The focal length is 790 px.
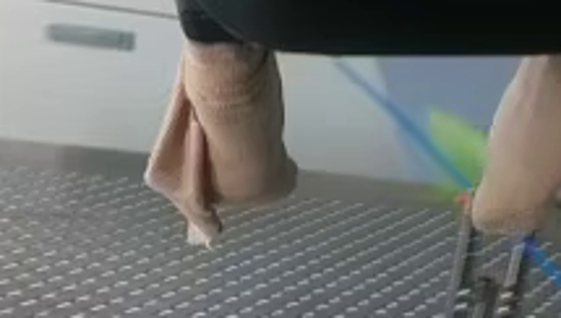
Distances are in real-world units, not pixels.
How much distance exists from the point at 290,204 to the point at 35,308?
0.240 metres

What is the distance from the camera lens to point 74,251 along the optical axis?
0.554 metres

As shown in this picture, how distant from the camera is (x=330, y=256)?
59.9cm

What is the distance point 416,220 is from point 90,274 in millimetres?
283

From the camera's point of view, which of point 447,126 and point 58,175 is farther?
point 447,126

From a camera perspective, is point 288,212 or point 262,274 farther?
point 288,212

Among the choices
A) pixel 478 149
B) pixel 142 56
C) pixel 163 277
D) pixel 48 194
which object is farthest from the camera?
pixel 142 56

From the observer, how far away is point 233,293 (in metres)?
0.531

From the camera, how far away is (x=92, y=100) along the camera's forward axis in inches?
45.52

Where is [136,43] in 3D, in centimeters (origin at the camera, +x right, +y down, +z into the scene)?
(-20.2, -16.5, 113.6)

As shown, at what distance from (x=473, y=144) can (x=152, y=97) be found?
0.539 meters

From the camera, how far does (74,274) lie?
0.529 metres

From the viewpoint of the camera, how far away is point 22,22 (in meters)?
1.117

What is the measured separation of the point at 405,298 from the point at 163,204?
208 millimetres

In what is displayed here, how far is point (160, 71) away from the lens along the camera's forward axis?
1.149 metres

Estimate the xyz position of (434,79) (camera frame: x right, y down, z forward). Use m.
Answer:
(0.197, -0.102, 1.000)

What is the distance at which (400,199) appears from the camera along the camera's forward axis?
28.02 inches
